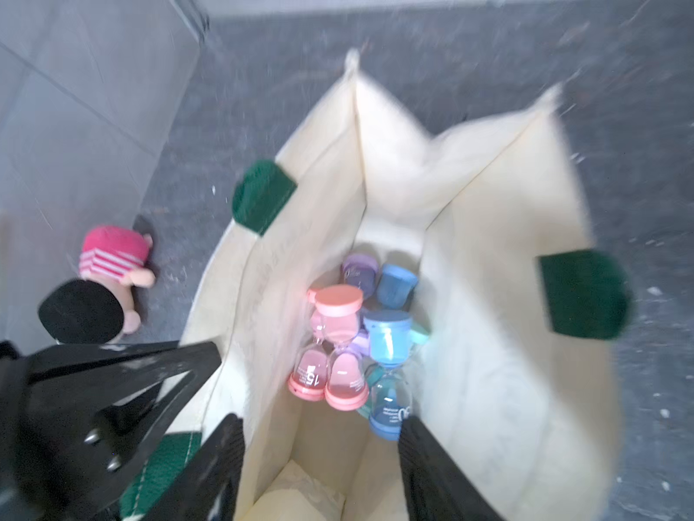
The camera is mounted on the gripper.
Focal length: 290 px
The pink hourglass at (311,367): more than 0.22m from the lens or not? Format: JSON
=> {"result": true}
Can you tell how far the surface at (281,45) is from the camera in metres? Format: JSON
=> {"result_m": 0.494}
Between the surface at (130,491) and the surface at (213,421), which is further from where the shot was taken? Format: JSON
=> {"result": "surface at (213,421)"}
Work out whether the surface at (162,381) or the surface at (602,186) is the more distant one. Format: JSON
=> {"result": "surface at (602,186)"}
What is the true 3D distance from the pink hourglass at (311,367) to the surface at (155,396) in metres? Format: JSON
=> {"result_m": 0.156}
